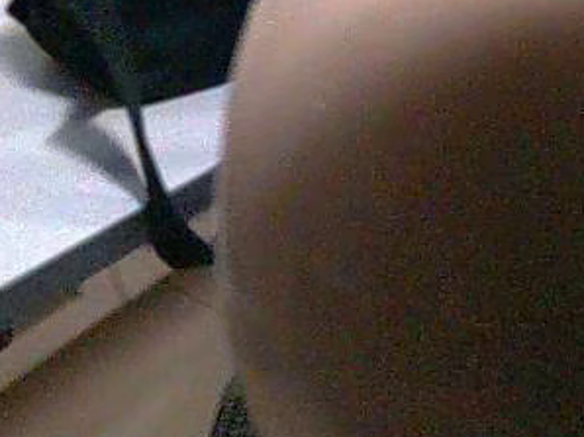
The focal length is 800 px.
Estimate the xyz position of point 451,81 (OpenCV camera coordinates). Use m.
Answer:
(0.012, -0.010, 0.060)

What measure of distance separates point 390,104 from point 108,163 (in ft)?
1.008

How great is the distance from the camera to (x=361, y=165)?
6.4cm

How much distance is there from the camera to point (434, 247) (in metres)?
0.062

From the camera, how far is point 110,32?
334 millimetres

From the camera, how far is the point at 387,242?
0.064 metres

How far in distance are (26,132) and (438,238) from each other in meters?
0.358

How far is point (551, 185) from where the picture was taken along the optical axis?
0.058 m

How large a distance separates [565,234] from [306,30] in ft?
0.095

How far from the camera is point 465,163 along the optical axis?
0.060 m

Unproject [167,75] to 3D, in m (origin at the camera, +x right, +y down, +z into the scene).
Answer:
(-0.058, -0.068, 0.384)

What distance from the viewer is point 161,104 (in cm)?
39.1

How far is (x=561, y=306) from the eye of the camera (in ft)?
0.195

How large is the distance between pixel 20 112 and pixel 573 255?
0.388m

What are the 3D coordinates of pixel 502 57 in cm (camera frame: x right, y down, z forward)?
(1.6, -1.2, 5.8)

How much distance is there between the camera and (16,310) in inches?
11.73
